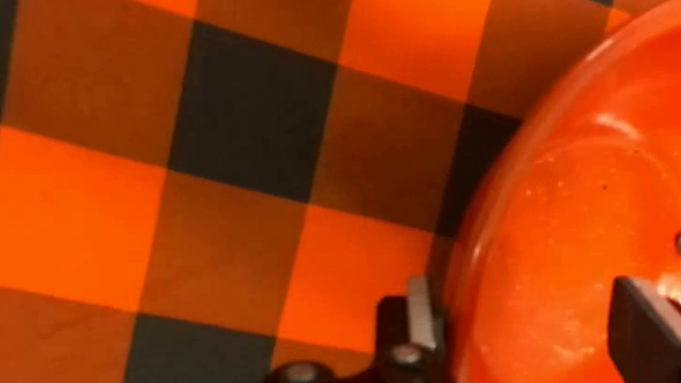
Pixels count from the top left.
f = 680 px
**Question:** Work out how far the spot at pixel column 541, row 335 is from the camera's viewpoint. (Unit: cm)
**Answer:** 19.8 centimeters.

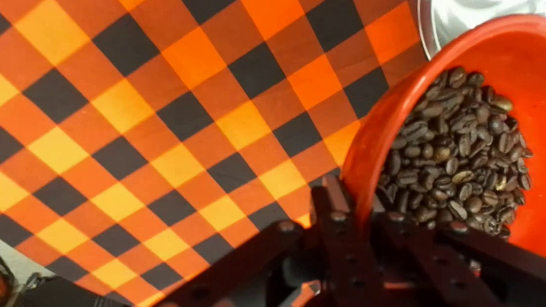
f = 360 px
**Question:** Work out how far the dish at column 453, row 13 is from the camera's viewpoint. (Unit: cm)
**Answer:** 30.1 centimeters.

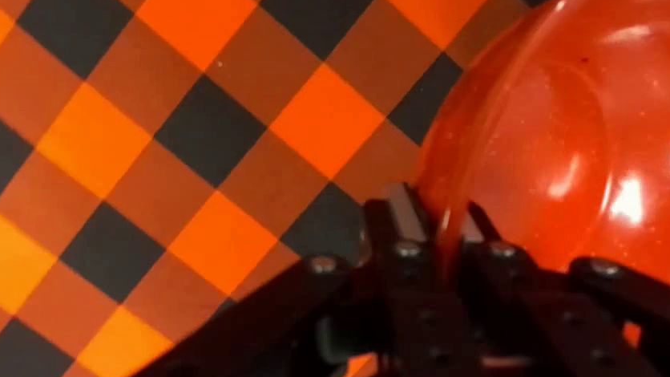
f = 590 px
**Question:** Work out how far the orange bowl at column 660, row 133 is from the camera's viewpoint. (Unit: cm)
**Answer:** 20.8 centimeters.

